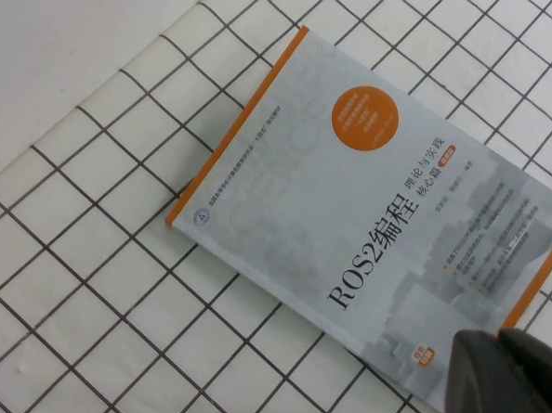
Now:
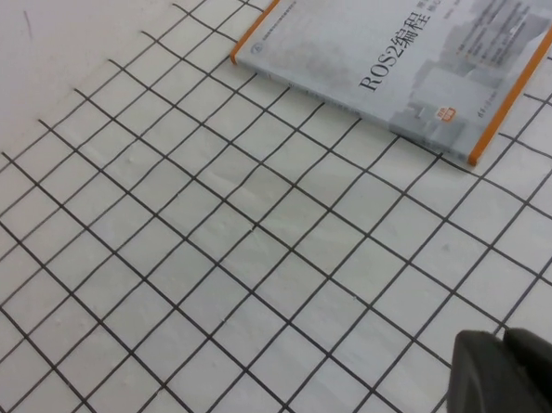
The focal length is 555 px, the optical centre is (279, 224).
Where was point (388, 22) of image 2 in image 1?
[365, 208]
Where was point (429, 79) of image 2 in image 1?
[408, 302]
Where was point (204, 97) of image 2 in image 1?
[126, 275]
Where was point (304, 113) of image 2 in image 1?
[256, 317]
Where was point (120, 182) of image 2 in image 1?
[6, 404]
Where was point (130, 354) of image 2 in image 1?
out of view
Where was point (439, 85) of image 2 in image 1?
[418, 313]
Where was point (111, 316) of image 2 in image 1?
out of view
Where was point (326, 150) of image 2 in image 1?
[282, 378]
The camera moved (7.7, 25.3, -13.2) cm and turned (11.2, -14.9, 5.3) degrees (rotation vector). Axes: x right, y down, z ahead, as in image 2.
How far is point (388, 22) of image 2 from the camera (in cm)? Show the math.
Match in image 1: (365, 208)
Lens distortion: small
With the camera's turn undone = (365, 208) rotated by (-11.2, 14.9, -5.3) degrees = (528, 305)
Shift in y = 305 − 22 = 283 px
Pixels from centre = 305 − 224 = 81 px
Depth = (focal length × move down − pixels from centre × move ahead) / shift = (555 × 25.3 − 81 × (-13.2)) / 283 = (14041.5 − (-1069.2)) / 283 = 15110.7 / 283 = 53.4 cm
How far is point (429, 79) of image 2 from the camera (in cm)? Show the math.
Match in image 1: (408, 302)
Lens distortion: small
With the camera's turn undone = (408, 302) rotated by (-11.2, 14.9, -5.3) degrees = (599, 411)
Shift in y = 411 − 79 = 332 px
Pixels from centre = 411 − 224 = 187 px
Depth = (focal length × move down − pixels from centre × move ahead) / shift = (555 × 25.3 − 187 × (-13.2)) / 332 = (14041.5 − (-2468.4)) / 332 = 16509.9 / 332 = 49.7 cm
